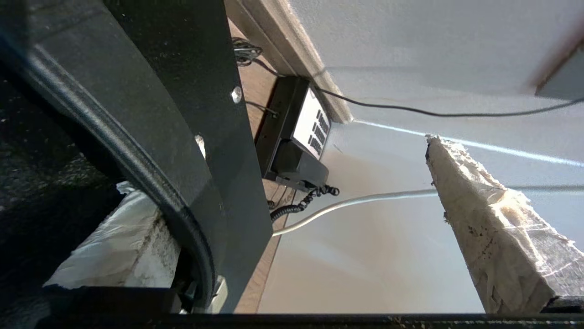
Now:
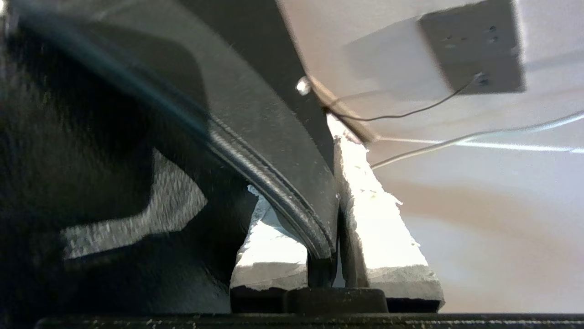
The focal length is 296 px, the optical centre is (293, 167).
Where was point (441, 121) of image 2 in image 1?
[525, 118]
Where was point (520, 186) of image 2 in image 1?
[562, 203]
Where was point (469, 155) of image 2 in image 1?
[503, 154]
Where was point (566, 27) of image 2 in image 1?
out of view
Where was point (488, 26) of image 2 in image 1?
out of view
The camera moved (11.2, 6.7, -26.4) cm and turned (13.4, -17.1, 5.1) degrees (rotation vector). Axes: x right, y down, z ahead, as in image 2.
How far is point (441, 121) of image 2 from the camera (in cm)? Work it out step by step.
In image 1: (525, 118)
Lens distortion: small
Without the rotation = (525, 118) rotated by (-13.4, 17.1, -5.1) degrees = (704, 151)
Disparity in x = 704 - 441 = 263 px
Pixels from centre = 704 - 293 = 411 px
Depth = (focal length · move right - pixels from centre · move ahead) / disparity = (296 · 11.2 - 411 · (-26.4)) / 263 = (3315.2 - (-10850.4)) / 263 = 14165.6 / 263 = 53.9 cm
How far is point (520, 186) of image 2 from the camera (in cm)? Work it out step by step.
In image 1: (562, 203)
Lens distortion: small
Without the rotation = (562, 203) rotated by (-13.4, 17.1, -5.1) degrees = (832, 269)
Disparity in x = 832 - 520 = 312 px
Pixels from centre = 832 - 293 = 539 px
Depth = (focal length · move right - pixels from centre · move ahead) / disparity = (296 · 11.2 - 539 · (-26.4)) / 312 = (3315.2 - (-14229.6)) / 312 = 17544.8 / 312 = 56.2 cm
